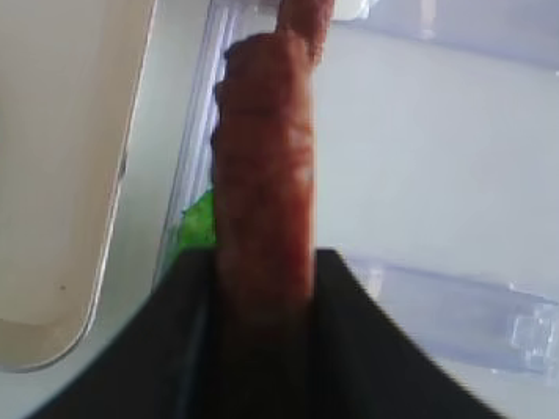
> Let me know the depth of the meat patty at (263, 185). (Unit: inches)
4.0
> Now determine: the spot at pixel (140, 3) or the spot at pixel (201, 278), which is farther from the camera?
spot at pixel (140, 3)
> So how far away from us is the spot at pixel (79, 195) in this picture in inches?
12.2
> What's the distance from my viewpoint to the spot at pixel (349, 60) in inches?
12.1
> What's the range from the camera to the spot at pixel (360, 212) in inches?
12.5
